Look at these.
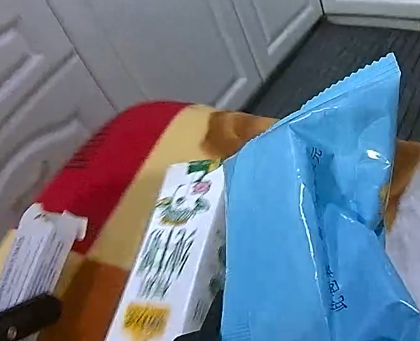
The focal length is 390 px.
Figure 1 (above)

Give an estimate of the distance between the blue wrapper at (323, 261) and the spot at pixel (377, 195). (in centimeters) Approx. 2.9 centimeters
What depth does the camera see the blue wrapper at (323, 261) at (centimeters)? Approx. 8.2 centimeters
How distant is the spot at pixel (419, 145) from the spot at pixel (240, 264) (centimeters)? Approx. 17.1 centimeters
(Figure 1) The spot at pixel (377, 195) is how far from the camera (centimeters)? Approx. 9.9 centimeters
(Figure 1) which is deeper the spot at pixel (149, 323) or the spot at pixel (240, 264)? The spot at pixel (149, 323)
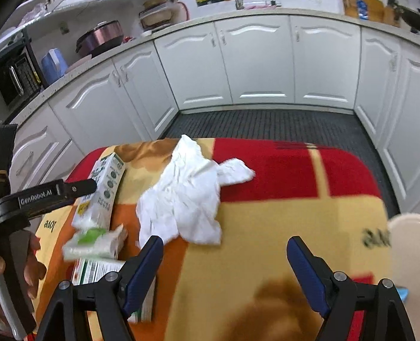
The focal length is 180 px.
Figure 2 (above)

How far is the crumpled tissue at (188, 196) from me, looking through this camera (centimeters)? Approx. 17.0 centimeters
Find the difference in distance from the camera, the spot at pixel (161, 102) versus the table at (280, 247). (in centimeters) Approx. 111.2 centimeters
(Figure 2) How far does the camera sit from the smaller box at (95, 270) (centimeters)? Approx. 13.6 centimeters
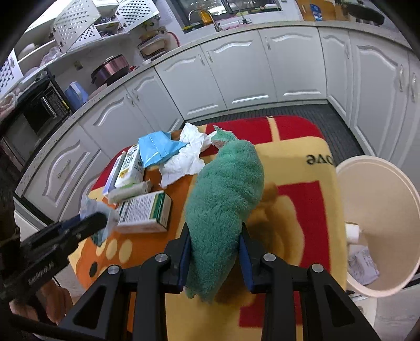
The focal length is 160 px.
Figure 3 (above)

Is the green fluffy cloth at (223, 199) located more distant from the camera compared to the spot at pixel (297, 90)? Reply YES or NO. NO
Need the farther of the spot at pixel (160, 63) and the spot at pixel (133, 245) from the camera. The spot at pixel (160, 63)
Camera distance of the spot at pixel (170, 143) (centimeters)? Approx. 27.8 centimeters
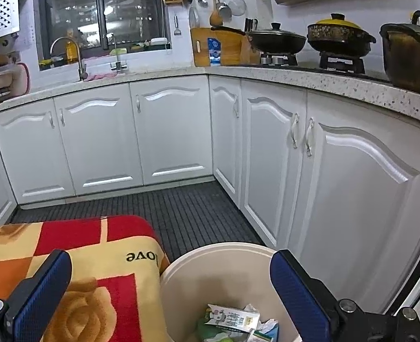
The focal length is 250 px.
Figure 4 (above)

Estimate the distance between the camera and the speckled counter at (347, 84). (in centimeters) Approx. 45.7 centimeters
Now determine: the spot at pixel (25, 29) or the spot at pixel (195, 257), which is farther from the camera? The spot at pixel (25, 29)
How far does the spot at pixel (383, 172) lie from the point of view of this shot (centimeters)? Approx. 43.1 centimeters
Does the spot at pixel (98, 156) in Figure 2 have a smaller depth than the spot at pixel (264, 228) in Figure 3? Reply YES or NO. NO
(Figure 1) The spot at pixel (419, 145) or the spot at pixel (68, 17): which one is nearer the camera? The spot at pixel (419, 145)
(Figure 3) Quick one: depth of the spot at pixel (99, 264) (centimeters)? Approx. 20.8 centimeters
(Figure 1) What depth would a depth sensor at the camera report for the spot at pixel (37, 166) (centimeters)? Approx. 68.1 centimeters
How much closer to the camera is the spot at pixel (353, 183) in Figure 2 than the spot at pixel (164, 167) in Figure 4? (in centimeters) 141.9 centimeters
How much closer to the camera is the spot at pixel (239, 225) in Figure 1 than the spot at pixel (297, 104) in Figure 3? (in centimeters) 101.1 centimeters
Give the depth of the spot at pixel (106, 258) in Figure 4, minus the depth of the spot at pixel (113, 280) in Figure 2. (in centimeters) 28.0 centimeters
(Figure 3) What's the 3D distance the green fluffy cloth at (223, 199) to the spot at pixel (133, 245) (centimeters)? Approx. 18.4 centimeters
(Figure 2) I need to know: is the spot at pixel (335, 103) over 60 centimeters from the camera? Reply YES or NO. YES
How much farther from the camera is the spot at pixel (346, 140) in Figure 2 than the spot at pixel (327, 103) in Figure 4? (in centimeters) 30.2 centimeters
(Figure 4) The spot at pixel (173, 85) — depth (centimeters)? Approx. 139.2 centimeters
